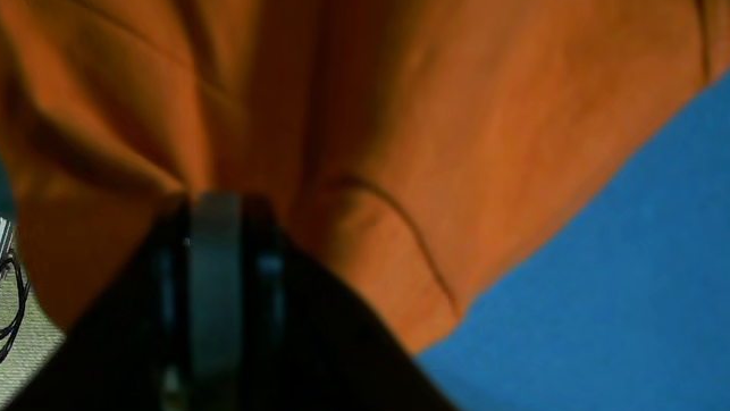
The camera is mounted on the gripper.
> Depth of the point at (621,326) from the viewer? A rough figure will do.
205 millimetres
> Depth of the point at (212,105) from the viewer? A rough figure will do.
162 millimetres
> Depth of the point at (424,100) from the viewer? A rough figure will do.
164 millimetres
